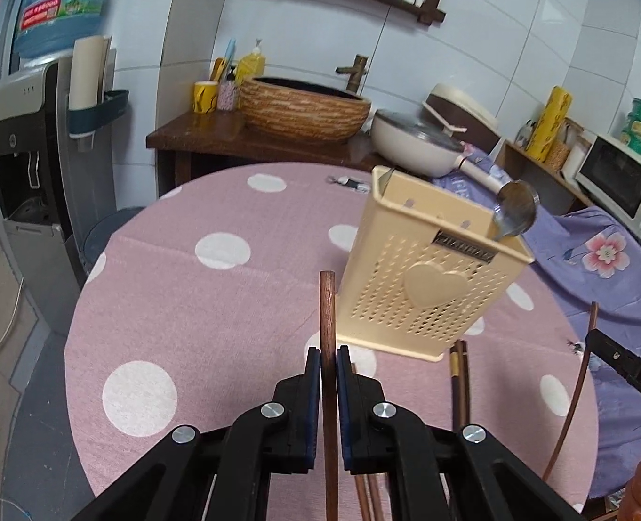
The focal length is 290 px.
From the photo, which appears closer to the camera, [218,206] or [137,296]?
[137,296]

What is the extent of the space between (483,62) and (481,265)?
1183 mm

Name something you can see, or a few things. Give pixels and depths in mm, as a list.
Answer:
- spoon [516,215]: 208 mm
- pink dotted table [189,321]: 255 mm
- brown chopstick [328,312]: 117 mm
- cream utensil holder [429,288]: 221 mm

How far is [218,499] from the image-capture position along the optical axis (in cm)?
4.2

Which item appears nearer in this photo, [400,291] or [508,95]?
[400,291]

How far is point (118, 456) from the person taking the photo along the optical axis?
0.14 m

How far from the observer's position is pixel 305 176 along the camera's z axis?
55.8 cm

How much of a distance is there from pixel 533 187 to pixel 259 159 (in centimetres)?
120.1

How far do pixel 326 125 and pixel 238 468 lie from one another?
0.74m

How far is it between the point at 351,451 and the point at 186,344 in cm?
21.9

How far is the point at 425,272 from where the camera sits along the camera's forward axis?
211 millimetres

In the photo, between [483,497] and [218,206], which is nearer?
[483,497]

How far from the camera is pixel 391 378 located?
0.26m

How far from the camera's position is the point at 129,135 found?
2.145 ft

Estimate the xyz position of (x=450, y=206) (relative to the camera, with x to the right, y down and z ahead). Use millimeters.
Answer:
(118, -51, 244)

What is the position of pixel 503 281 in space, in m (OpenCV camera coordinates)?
(0.151, 0.015, 0.204)

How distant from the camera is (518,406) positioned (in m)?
0.25

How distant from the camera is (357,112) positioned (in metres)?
0.69
